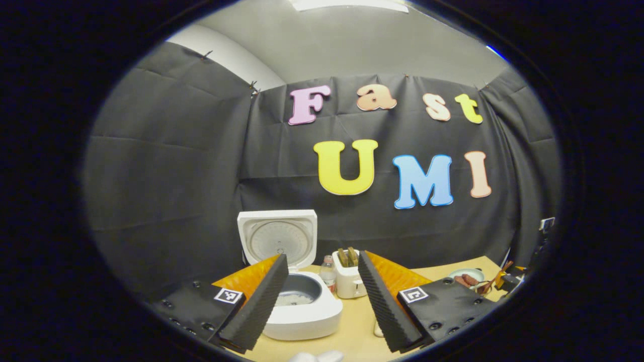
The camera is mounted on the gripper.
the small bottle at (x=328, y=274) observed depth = 52.6 cm
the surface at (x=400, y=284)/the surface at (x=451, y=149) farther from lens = the surface at (x=451, y=149)
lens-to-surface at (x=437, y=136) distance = 72.8 cm
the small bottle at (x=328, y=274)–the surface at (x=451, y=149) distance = 97.7 cm
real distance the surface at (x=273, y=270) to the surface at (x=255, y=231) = 41.4 cm
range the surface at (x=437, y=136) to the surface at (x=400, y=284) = 98.1 cm
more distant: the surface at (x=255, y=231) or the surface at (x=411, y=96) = the surface at (x=411, y=96)
